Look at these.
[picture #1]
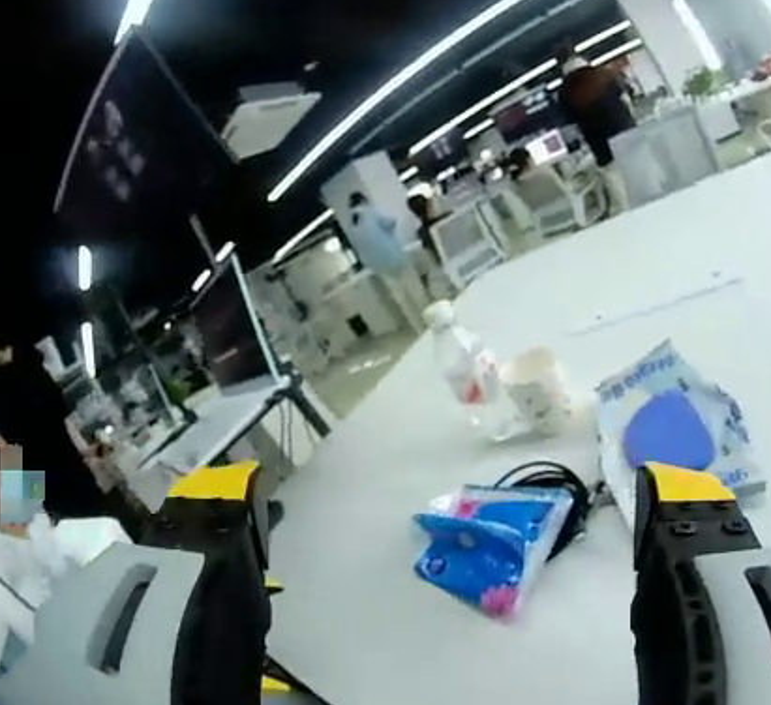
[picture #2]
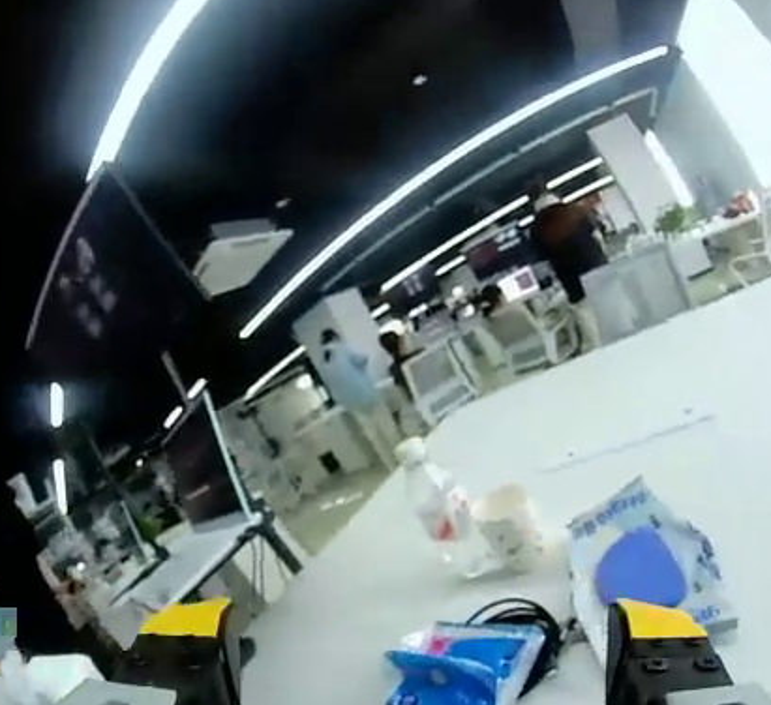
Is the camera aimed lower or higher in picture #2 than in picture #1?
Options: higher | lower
higher
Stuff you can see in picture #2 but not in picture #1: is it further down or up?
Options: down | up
up
